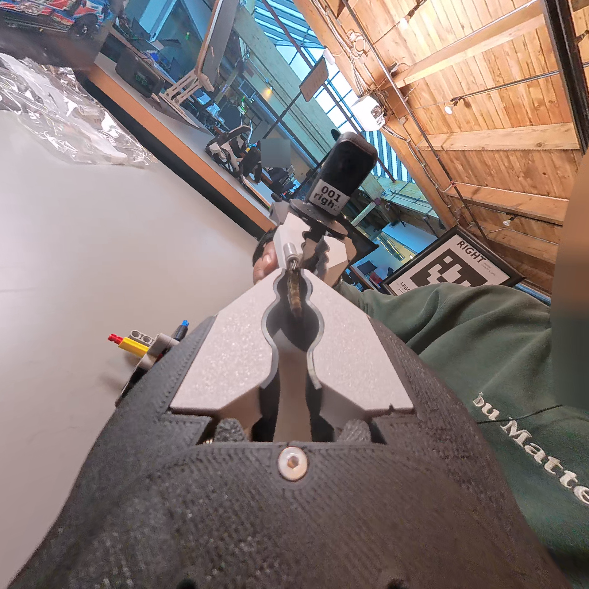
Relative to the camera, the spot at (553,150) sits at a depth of 118.8 inches.
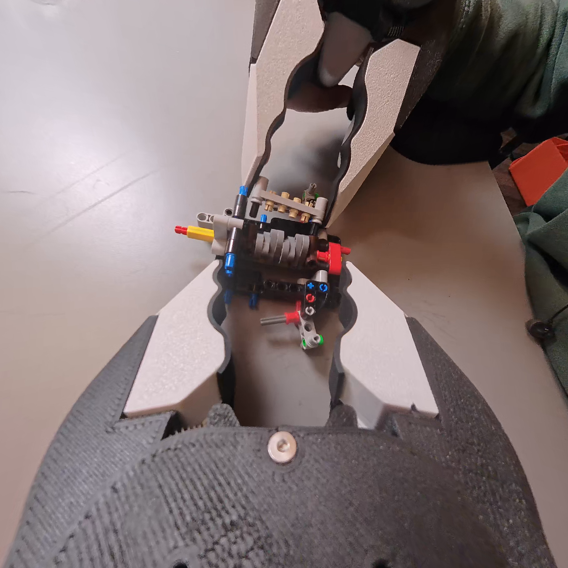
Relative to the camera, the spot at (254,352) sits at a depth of 5.8 inches.
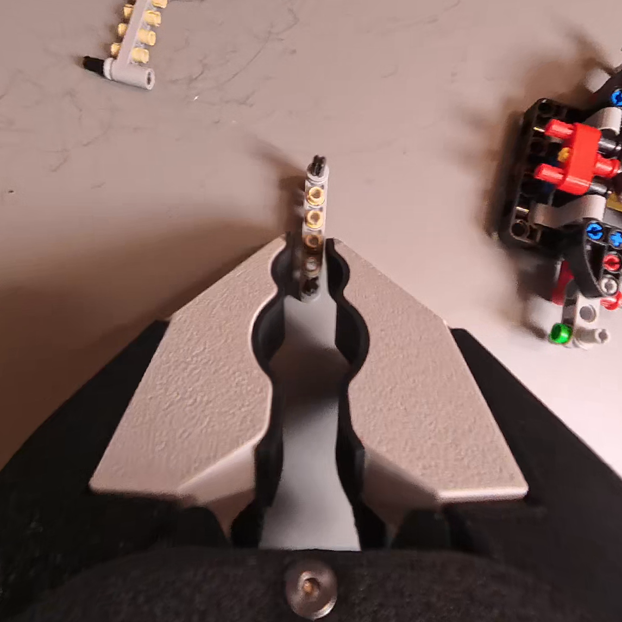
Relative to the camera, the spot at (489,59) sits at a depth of 6.6 inches.
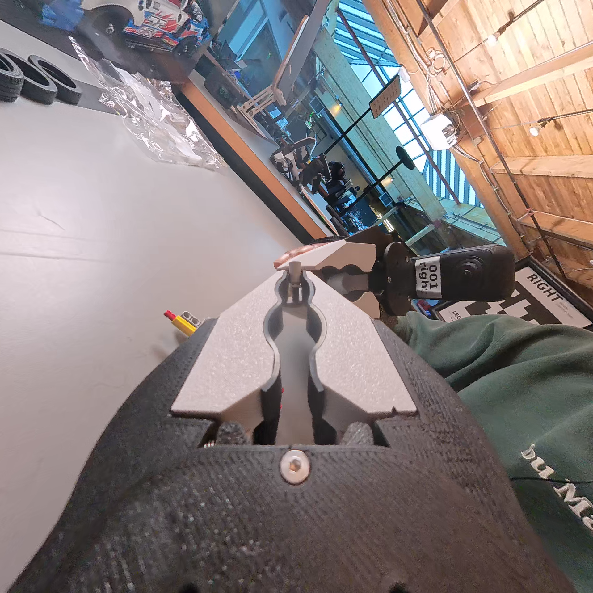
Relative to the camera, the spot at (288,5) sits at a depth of 123.7 inches.
